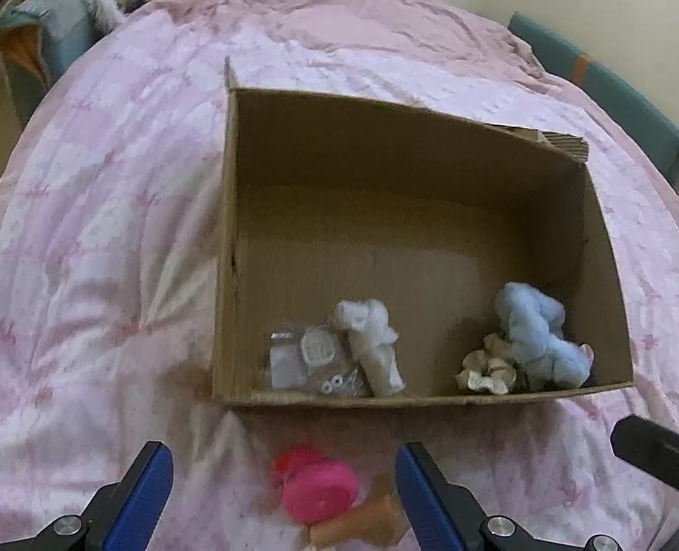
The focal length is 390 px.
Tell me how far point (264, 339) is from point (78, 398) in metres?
0.135

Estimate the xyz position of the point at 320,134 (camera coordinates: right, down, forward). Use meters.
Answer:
(-0.011, -0.099, 0.263)

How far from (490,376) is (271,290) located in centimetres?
17.4

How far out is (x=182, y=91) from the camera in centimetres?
46.9

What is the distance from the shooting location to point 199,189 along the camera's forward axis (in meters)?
0.355

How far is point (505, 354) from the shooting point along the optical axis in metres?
0.275

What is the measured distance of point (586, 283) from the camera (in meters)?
0.282

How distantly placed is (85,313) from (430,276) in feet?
0.901

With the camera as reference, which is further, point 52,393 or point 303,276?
point 303,276

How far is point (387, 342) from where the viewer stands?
26.6cm

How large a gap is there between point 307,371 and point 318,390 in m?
0.015

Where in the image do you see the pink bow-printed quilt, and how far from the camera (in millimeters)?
(65, 356), 228 millimeters

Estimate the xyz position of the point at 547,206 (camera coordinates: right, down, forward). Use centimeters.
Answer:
(19.6, -7.1, 33.1)

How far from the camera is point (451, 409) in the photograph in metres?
0.270

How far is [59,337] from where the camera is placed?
238 mm

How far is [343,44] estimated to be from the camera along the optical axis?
872 mm

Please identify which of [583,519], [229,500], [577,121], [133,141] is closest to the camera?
[229,500]

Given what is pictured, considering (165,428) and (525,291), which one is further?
(525,291)

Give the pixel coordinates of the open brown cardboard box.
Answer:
(414,131)
